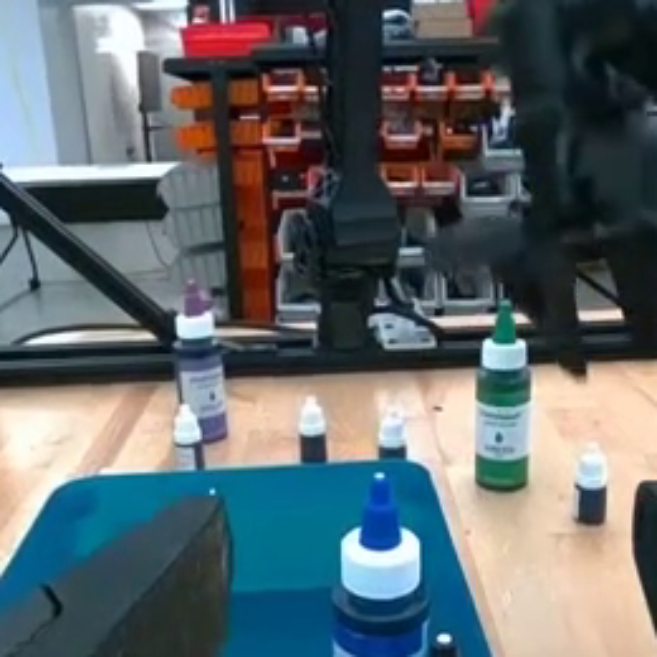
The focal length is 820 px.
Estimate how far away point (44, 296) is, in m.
3.769
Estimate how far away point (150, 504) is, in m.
0.418
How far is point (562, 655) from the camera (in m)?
0.377
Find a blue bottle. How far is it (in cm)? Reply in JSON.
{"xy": [380, 597], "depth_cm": 26.7}
